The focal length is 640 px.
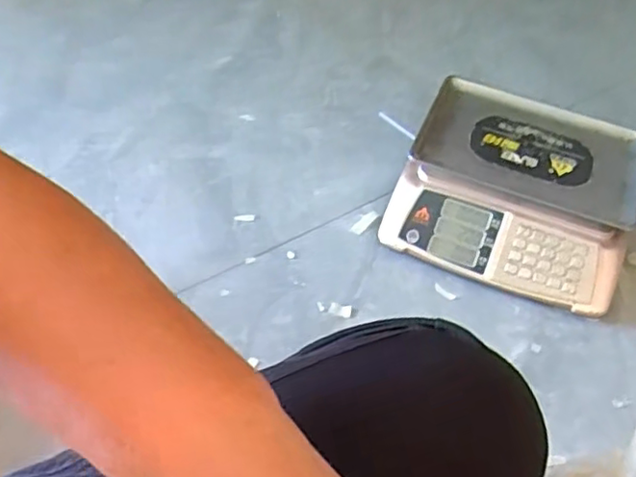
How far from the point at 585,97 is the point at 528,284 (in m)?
0.579

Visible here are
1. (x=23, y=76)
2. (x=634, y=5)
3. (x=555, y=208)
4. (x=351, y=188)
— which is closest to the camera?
(x=555, y=208)

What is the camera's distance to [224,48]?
1276 mm

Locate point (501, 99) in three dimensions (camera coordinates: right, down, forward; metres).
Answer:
(0.308, -0.233, 1.081)

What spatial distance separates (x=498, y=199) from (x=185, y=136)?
0.547 metres

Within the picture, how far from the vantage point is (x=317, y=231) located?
3.268ft

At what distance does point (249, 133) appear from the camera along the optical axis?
112.9 centimetres

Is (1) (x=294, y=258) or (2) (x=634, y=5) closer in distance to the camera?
(1) (x=294, y=258)

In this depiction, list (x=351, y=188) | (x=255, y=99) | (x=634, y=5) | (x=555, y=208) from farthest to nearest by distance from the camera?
(x=634, y=5) > (x=255, y=99) > (x=351, y=188) > (x=555, y=208)

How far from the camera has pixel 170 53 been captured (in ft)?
4.200

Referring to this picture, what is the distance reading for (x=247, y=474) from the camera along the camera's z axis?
197 millimetres

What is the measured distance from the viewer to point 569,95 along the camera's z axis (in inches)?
51.54

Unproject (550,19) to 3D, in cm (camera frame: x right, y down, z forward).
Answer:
(51.8, -48.7, 144.0)

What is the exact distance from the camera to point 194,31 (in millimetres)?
1287

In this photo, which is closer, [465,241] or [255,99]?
[465,241]

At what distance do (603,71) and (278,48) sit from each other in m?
0.682

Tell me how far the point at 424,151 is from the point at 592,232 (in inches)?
10.60

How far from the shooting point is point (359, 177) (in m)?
1.083

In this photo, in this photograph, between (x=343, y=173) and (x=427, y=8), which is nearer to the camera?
(x=343, y=173)

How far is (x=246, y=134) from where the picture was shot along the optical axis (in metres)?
1.129

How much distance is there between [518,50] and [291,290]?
2.606 ft

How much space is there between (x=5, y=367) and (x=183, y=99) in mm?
1001

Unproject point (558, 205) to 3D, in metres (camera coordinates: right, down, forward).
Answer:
(0.355, -0.049, 0.946)
